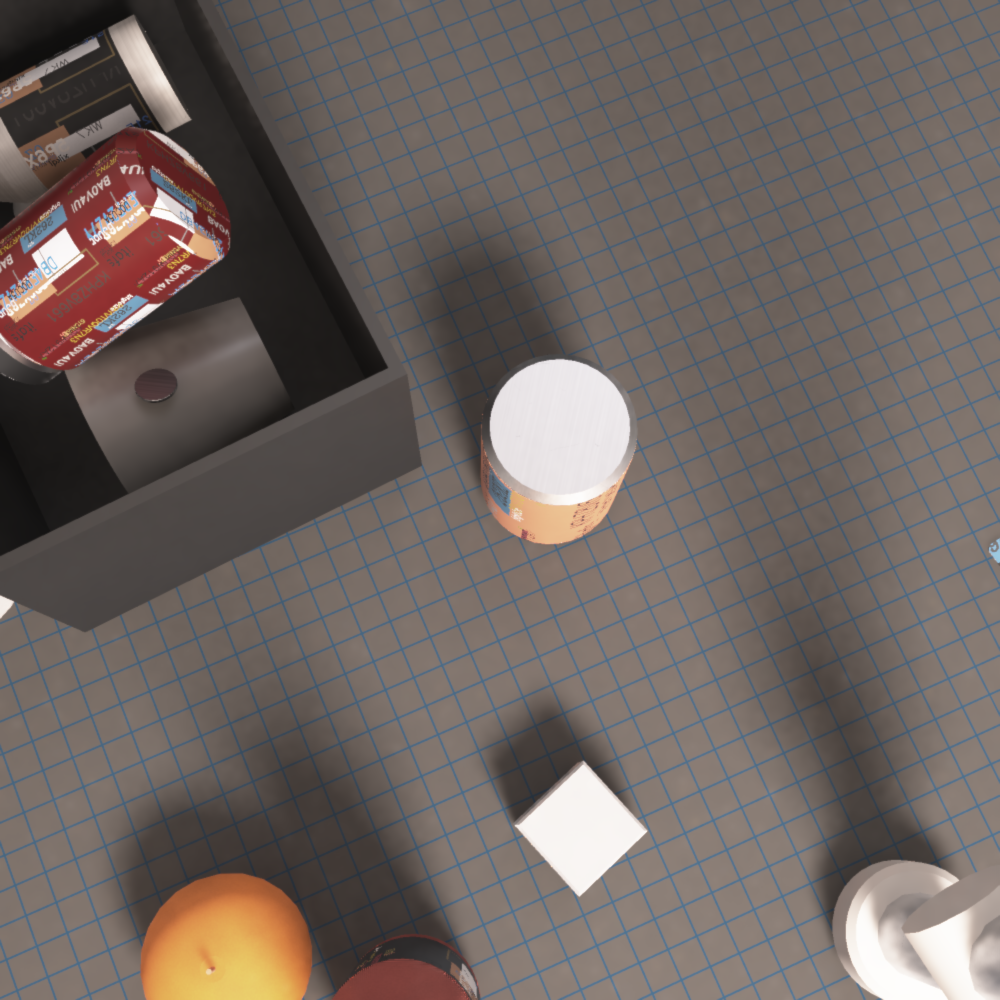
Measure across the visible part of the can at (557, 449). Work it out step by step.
Physical span ≈ 7.2 cm
Opposite edges: (481, 449), (634, 449)
Span in the image = 634 − 481 = 153 px
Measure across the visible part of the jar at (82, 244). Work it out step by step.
Physical span ≈ 6.8 cm
Opposite edges: (44, 194), (139, 320)
Span in the image = √((139 − 44)² + (320 − 194)²) = 158 px
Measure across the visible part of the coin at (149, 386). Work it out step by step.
Physical span ≈ 2.0 cm
Opposite edges: (135, 390), (176, 380)
Span in the image = √((176 − 135)² + (390 − 380)²) = 42 px
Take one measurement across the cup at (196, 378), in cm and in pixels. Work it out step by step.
Physical span ≈ 9.2 cm
Opposite edges: (92, 431), (263, 345)
Span in the image = √((263 − 92)² + (431 − 345)²) = 191 px
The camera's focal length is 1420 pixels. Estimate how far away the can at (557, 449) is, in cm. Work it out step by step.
Depth = focal length × physical span ÷ span in the image = 1420 × 7.2 ÷ 153 = 66.8 cm
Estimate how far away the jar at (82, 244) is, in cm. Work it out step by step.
Depth = focal length × physical span ÷ span in the image = 1420 × 6.8 ÷ 158 = 61.1 cm
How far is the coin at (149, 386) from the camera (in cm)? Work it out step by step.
Depth = focal length × physical span ÷ span in the image = 1420 × 2.0 ÷ 42 = 67.6 cm
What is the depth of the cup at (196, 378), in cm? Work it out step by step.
Depth = focal length × physical span ÷ span in the image = 1420 × 9.2 ÷ 191 = 68.4 cm
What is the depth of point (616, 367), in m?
0.789
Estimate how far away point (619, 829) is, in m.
0.692
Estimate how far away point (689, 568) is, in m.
0.766
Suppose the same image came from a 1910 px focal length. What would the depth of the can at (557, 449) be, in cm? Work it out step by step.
Depth = focal length × physical span ÷ span in the image = 1910 × 7.2 ÷ 153 = 89.9 cm
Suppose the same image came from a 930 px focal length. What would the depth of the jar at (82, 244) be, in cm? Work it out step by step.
Depth = focal length × physical span ÷ span in the image = 930 × 6.8 ÷ 158 = 40.0 cm
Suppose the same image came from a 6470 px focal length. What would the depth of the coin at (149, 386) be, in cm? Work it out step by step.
Depth = focal length × physical span ÷ span in the image = 6470 × 2.0 ÷ 42 = 308.1 cm
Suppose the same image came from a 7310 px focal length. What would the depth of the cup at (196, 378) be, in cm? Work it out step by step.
Depth = focal length × physical span ÷ span in the image = 7310 × 9.2 ÷ 191 = 352.1 cm
